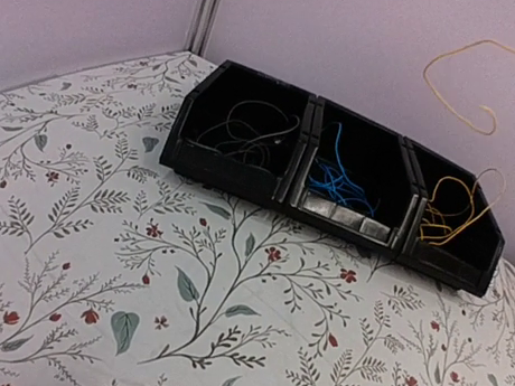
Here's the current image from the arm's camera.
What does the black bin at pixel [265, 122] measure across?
I'd say 119 mm.
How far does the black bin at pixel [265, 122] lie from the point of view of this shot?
It's 463 mm away.
